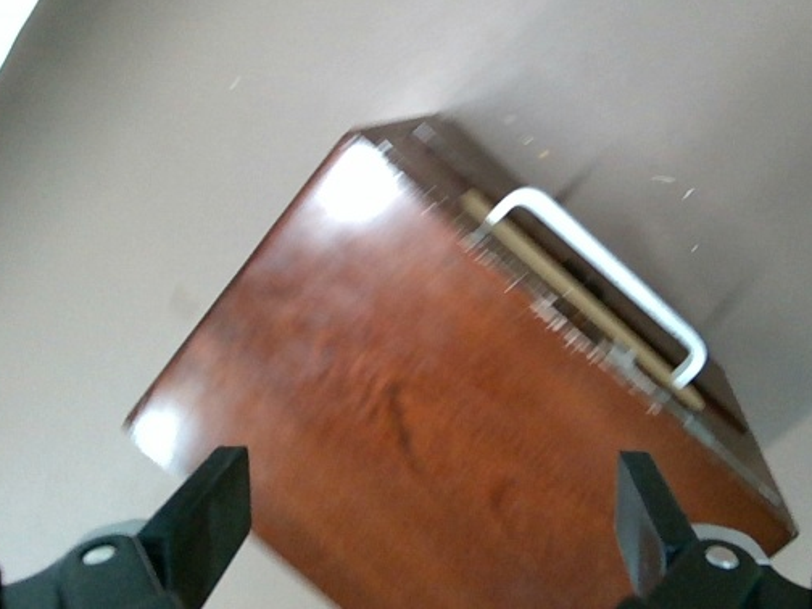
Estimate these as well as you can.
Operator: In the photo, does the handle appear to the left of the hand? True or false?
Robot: False.
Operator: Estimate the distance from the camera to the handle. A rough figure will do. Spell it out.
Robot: Fifteen inches.
